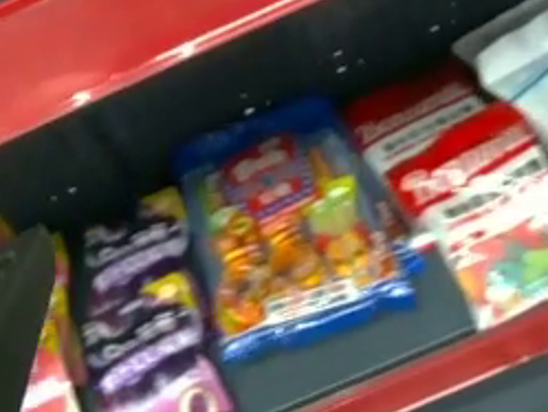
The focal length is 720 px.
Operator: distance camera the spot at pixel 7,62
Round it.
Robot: 25 centimetres
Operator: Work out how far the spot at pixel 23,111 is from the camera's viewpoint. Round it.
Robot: 25 centimetres
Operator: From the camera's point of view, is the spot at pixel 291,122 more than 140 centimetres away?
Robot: No
